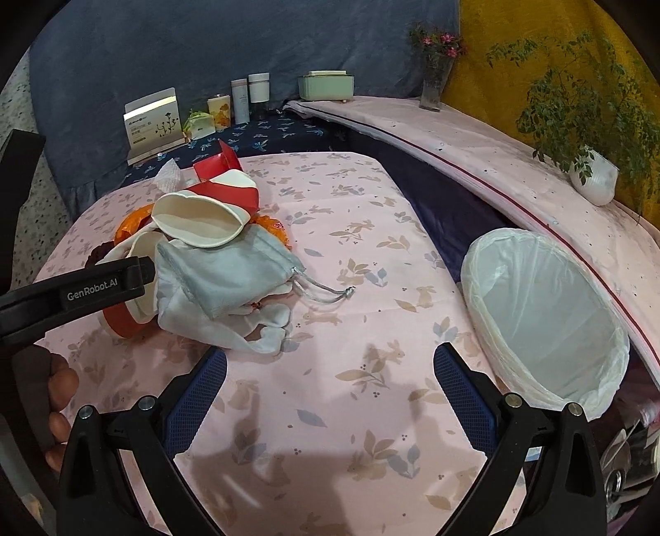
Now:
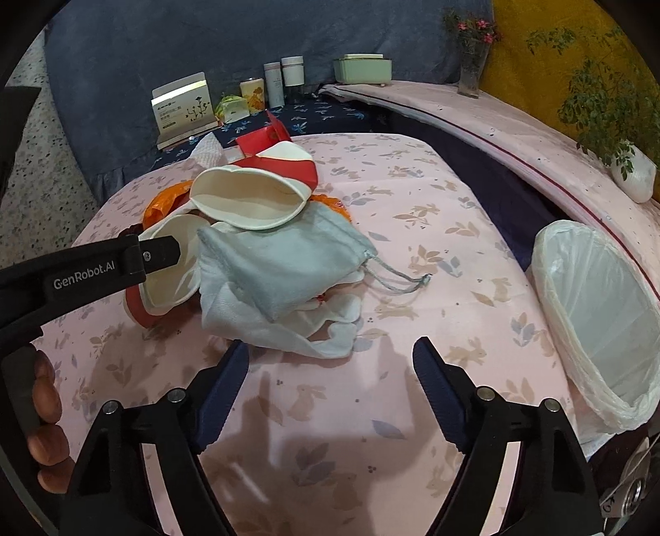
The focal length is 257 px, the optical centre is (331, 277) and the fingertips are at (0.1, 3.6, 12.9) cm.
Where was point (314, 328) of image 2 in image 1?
[250, 330]
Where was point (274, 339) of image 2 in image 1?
[218, 337]
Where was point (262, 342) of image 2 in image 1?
[208, 339]
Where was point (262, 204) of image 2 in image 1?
[211, 224]
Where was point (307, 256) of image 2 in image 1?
[244, 270]
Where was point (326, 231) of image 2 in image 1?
[260, 250]
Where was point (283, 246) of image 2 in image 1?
[225, 262]
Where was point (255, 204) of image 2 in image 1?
[206, 224]
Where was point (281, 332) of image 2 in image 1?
[223, 331]
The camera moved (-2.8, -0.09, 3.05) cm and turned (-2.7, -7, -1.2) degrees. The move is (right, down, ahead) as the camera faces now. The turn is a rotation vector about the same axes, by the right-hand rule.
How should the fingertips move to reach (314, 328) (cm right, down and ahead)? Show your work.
In image 1: (250, 330)
Lens distortion: too large to triangulate
Depth ≈ 14.4 cm
Right of the camera = (x - centre x) × depth / focal length = (314 - 331) × 14.4 / 257 = -1.0 cm
Down from the camera = (y - centre y) × depth / focal length = (328 - 277) × 14.4 / 257 = 2.9 cm
From the fingertips = (right, down, depth) - fingertips = (-1.0, 2.9, 14.4) - (0.1, 3.6, 12.9) = (-1.1, -0.7, 1.5) cm
Would the fingertips close on that exact spot? no
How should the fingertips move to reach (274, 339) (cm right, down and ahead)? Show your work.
In image 1: (218, 337)
Lens distortion: too large to triangulate
Depth ≈ 12.2 cm
Right of the camera ≈ -2.8 cm
Down from the camera ≈ 3.1 cm
From the fingertips = (right, down, depth) - fingertips = (-2.8, 3.1, 12.2) - (0.1, 3.6, 12.9) = (-2.9, -0.5, -0.7) cm
Would the fingertips close on that exact spot? maybe
